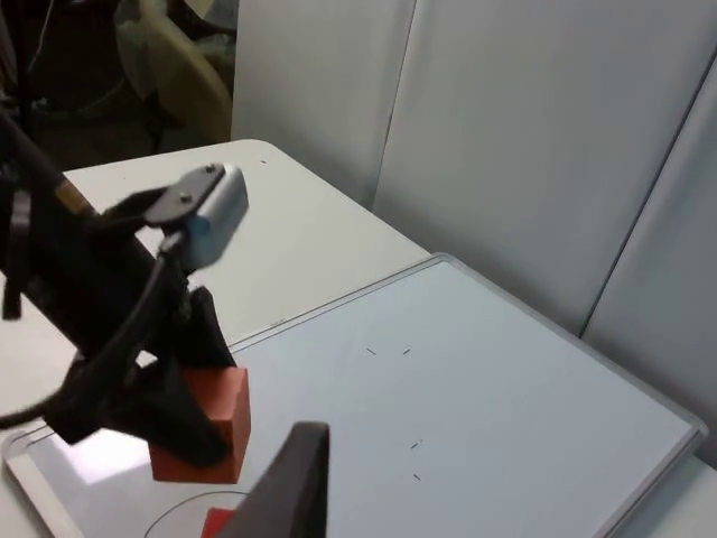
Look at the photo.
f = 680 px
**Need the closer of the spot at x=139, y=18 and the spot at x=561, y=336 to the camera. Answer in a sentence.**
Of the two, the spot at x=139, y=18 and the spot at x=561, y=336, the one nearest the camera is the spot at x=561, y=336.

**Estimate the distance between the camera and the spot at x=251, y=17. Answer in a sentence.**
In camera coordinates, the spot at x=251, y=17 has a depth of 1161 millimetres.

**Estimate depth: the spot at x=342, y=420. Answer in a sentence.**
The z-distance from the camera to the spot at x=342, y=420 is 664 millimetres.

